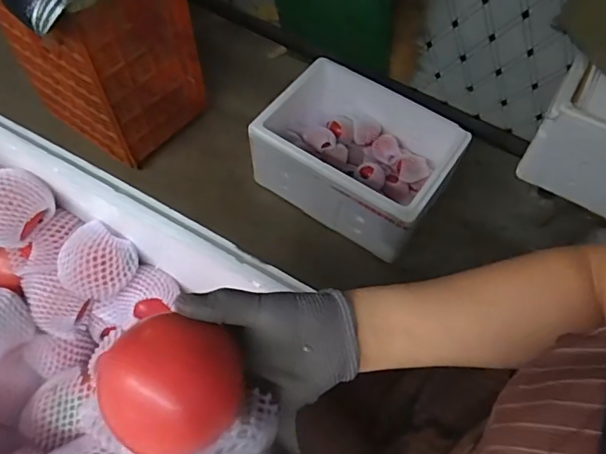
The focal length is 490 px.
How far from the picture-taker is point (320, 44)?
1.666 metres

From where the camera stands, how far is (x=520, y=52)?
1.356 metres

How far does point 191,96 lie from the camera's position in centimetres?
157.5

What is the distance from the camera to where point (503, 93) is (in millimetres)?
1481

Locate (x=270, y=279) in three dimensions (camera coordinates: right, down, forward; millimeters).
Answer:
(-31, 50, 468)

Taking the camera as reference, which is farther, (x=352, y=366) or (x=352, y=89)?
(x=352, y=89)

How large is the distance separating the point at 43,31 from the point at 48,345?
2.529 feet

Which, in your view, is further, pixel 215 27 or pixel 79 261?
pixel 215 27

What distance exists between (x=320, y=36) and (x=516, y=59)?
2.067 ft

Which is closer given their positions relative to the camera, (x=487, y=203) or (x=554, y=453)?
(x=554, y=453)

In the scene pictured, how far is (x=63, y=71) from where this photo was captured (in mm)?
1343

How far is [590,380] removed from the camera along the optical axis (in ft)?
0.756

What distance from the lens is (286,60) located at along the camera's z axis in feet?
5.932

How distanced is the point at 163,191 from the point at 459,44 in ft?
3.211

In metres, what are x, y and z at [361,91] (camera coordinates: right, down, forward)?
(0.176, -0.406, 1.445)

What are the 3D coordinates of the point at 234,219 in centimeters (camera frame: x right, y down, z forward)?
(-19.9, -2.1, 142.0)

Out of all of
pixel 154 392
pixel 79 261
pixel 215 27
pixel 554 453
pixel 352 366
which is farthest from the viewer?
pixel 215 27

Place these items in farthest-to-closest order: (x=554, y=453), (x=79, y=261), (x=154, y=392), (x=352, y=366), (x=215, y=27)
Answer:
1. (x=215, y=27)
2. (x=79, y=261)
3. (x=352, y=366)
4. (x=154, y=392)
5. (x=554, y=453)

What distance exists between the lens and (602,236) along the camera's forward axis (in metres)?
1.349

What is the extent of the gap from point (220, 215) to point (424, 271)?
0.604 meters

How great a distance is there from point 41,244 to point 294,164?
31.87 inches

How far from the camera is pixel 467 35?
1.407 meters

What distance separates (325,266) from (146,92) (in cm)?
72.8
